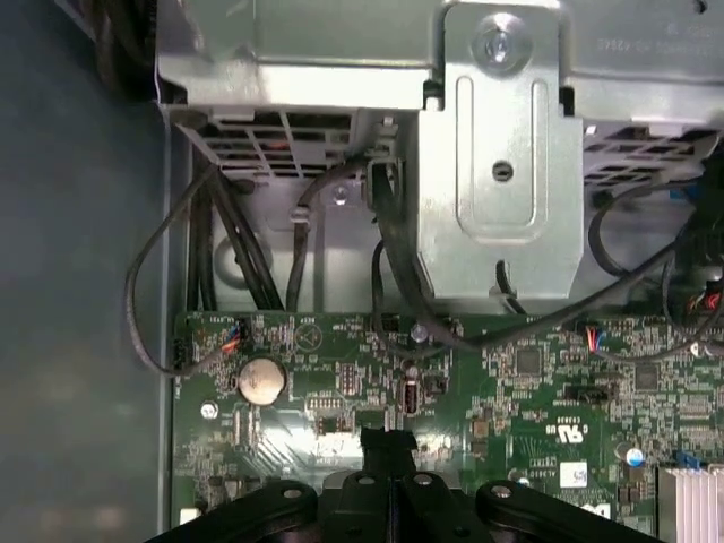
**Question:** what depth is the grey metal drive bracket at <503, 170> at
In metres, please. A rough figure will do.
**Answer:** 0.13

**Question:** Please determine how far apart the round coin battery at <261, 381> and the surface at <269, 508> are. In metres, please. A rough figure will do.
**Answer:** 0.10

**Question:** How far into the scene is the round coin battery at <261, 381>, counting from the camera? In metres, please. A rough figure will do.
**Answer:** 0.20

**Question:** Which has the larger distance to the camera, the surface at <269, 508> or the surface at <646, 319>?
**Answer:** surface at <646, 319>

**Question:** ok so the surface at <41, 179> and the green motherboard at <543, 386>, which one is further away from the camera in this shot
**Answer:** green motherboard at <543, 386>

